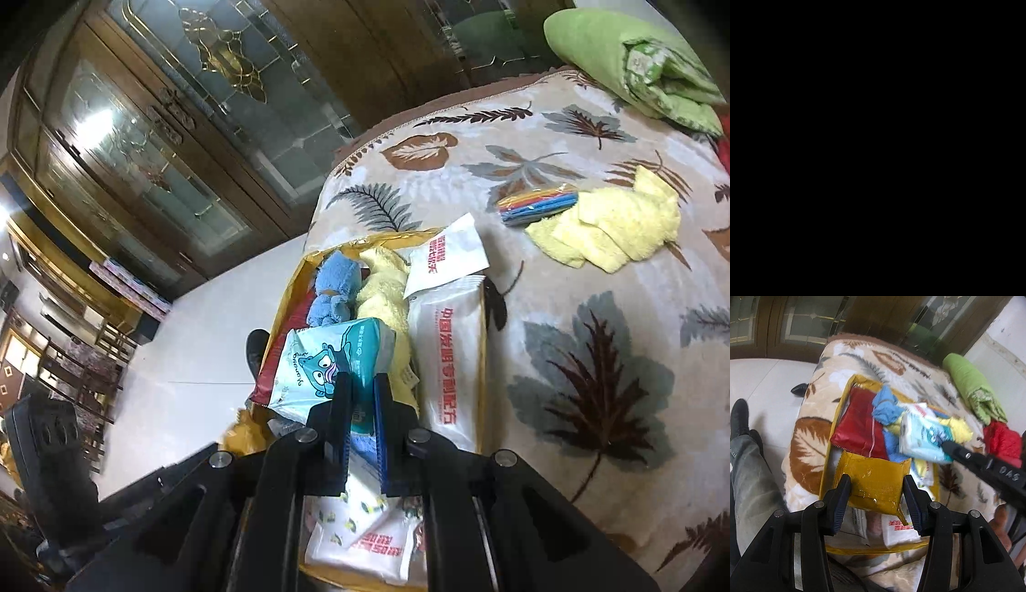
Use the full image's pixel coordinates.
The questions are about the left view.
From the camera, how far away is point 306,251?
1.381ft

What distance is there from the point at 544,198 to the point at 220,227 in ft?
5.175

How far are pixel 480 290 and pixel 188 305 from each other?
83.92 inches

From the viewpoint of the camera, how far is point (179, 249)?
1.567 meters

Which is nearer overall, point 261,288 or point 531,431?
point 531,431

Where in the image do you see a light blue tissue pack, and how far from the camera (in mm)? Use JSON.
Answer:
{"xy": [329, 364], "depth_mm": 135}

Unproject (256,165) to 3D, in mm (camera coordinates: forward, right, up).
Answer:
(1077, -473, 637)

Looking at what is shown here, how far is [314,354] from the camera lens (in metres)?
0.143

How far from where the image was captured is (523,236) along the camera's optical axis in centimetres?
23.3

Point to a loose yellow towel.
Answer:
[612,228]

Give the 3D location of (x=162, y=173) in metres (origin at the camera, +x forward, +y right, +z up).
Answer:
(1.075, -1.055, 0.708)

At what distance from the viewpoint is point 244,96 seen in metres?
0.791

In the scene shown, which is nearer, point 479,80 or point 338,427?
point 338,427

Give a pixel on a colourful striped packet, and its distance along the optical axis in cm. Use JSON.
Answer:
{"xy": [536, 202], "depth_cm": 20.5}

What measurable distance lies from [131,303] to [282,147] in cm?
196.8

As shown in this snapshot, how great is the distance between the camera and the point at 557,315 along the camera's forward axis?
0.607 ft

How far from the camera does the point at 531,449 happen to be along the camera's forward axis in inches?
5.81

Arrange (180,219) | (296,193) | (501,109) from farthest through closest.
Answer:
(180,219) > (296,193) > (501,109)

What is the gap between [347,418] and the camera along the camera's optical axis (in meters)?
0.092

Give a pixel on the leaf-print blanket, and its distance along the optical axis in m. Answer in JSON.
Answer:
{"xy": [593, 319], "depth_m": 0.165}

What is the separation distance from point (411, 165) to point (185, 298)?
2.137 m
